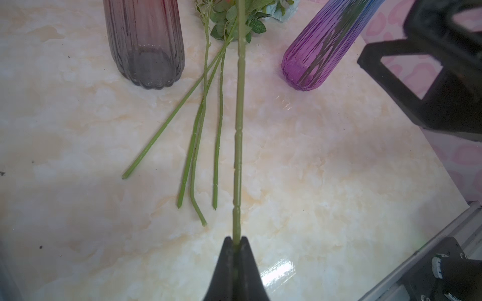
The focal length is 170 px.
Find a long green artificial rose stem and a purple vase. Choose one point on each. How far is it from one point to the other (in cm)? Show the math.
Long green artificial rose stem: at (220, 118), depth ≈ 29.1 cm
Purple vase: at (318, 48), depth ≈ 30.7 cm
Difference in the image plane ≈ 21.7 cm
Depth difference = 30.7 − 29.1 = 1.6 cm
Straight-line distance = √(difference in the image plane² + depth difference²) = √(21.7² + 1.6²) = 21.8 cm
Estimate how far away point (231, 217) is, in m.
0.24
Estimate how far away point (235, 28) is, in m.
0.35
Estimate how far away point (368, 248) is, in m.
0.30
